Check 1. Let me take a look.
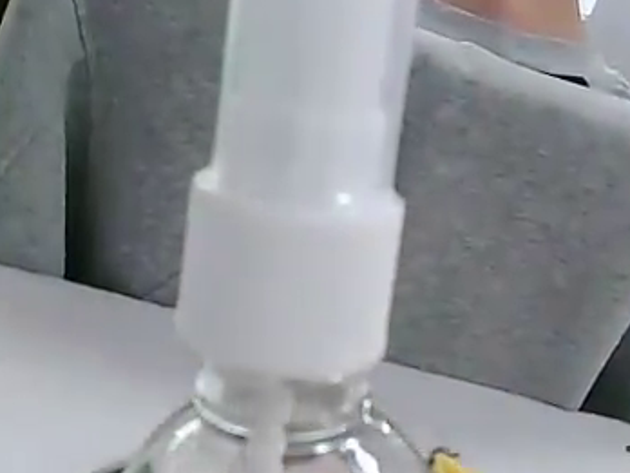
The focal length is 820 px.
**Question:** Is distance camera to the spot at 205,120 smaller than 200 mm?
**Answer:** No

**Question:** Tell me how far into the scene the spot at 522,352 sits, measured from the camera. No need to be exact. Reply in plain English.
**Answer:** I'd estimate 472 mm.

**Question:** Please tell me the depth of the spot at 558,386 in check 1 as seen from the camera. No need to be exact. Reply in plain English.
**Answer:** That's 486 mm.

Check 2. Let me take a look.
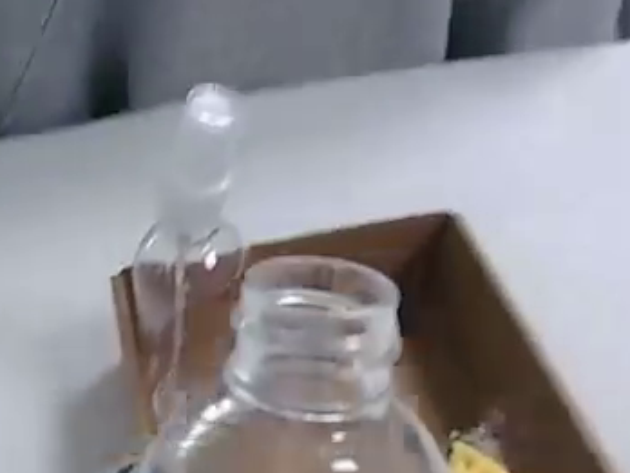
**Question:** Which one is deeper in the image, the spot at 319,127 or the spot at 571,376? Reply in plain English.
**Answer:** The spot at 319,127 is the farther one.

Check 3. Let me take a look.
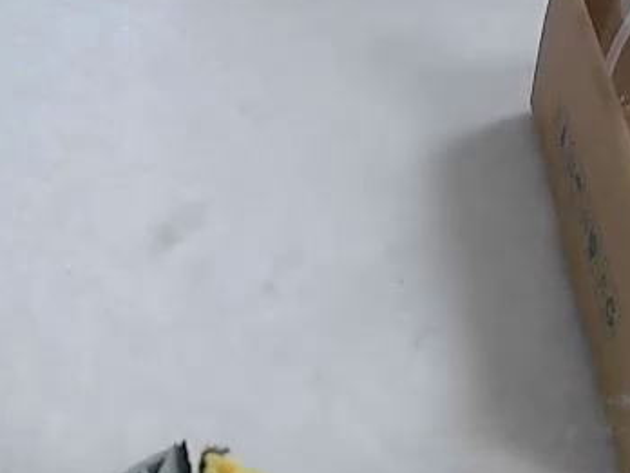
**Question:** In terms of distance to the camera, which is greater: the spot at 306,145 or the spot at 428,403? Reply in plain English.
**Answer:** The spot at 306,145, it's more distant.

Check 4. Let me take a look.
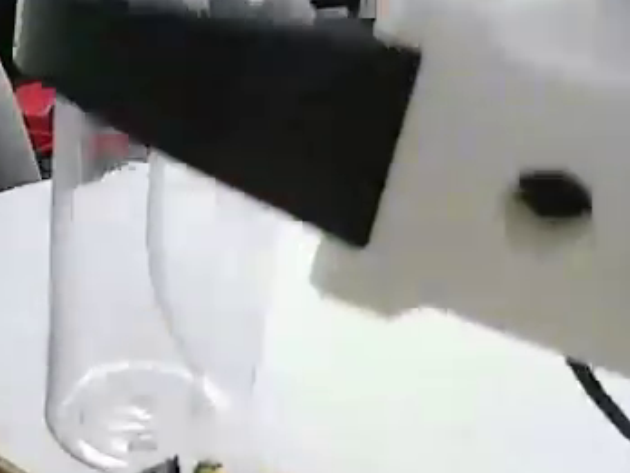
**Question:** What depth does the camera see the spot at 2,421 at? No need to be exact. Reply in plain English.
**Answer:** 365 mm.

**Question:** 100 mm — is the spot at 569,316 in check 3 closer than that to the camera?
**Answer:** No

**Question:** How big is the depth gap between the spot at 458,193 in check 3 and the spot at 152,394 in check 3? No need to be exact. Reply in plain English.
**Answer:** Close to 62 mm.

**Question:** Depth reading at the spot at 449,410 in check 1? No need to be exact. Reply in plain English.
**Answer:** Estimated at 443 mm.

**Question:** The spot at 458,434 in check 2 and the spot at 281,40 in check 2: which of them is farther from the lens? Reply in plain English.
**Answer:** The spot at 281,40 in check 2 is deeper.

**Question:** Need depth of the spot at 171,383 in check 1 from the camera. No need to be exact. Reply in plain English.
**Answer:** The spot at 171,383 in check 1 sits about 389 mm away.

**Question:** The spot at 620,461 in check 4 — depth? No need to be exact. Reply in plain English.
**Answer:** Depth: 351 mm.

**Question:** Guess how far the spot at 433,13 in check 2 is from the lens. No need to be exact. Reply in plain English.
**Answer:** The camera is 501 mm from the spot at 433,13 in check 2.

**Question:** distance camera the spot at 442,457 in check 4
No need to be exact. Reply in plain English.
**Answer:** It's about 348 mm away.

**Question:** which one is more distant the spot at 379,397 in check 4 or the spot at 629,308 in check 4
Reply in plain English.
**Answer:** The spot at 379,397 in check 4 is the more distant one.

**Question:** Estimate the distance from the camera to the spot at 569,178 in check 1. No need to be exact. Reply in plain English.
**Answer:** It's about 425 mm away.

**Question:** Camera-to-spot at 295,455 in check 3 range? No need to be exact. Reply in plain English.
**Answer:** That's 257 mm.

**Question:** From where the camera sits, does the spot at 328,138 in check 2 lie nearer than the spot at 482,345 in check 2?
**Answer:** No

